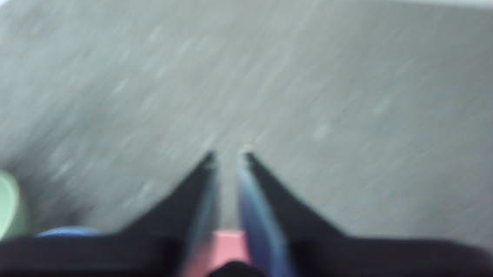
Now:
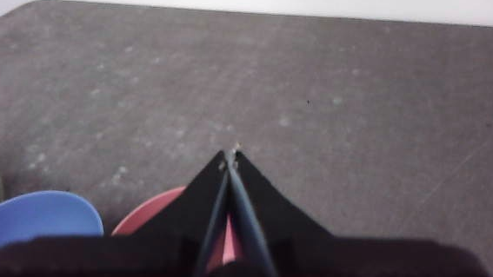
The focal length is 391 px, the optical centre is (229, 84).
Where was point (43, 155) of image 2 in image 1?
[66, 165]
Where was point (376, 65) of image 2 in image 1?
[426, 62]
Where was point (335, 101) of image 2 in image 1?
[377, 108]
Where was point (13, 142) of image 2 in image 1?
[39, 146]
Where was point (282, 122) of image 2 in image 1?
[317, 133]
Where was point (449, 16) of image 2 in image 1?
out of view
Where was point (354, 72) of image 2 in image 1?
[400, 71]
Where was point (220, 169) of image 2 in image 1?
on the gripper
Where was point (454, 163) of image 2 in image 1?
out of view
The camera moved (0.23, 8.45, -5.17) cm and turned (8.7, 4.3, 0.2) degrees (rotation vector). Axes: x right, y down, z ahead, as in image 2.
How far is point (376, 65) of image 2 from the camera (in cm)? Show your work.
Same point in image 1: (426, 62)
Lens distortion: small
Without the rotation = (426, 62) rotated by (-8.7, -4.3, -0.2) degrees = (391, 121)
Parallax in y = 121 - 65 = 56 px
Pixels from centre = 121 - 84 = 37 px
Depth = (focal length * move down - pixels from centre * move ahead) / parallax = (391 * 8.45 - 37 * (-5.17)) / 56 = (3303.95 - (-191.29)) / 56 = 3495.24 / 56 = 62.4 cm
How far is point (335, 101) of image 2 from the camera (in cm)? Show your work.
Same point in image 1: (377, 108)
Lens distortion: small
Without the rotation = (377, 108) rotated by (-8.7, -4.3, -0.2) degrees = (347, 167)
Parallax in y = 167 - 101 = 66 px
Pixels from centre = 167 - 84 = 83 px
Depth = (focal length * move down - pixels from centre * move ahead) / parallax = (391 * 8.45 - 83 * (-5.17)) / 66 = (3303.95 - (-429.11)) / 66 = 3733.06 / 66 = 56.6 cm
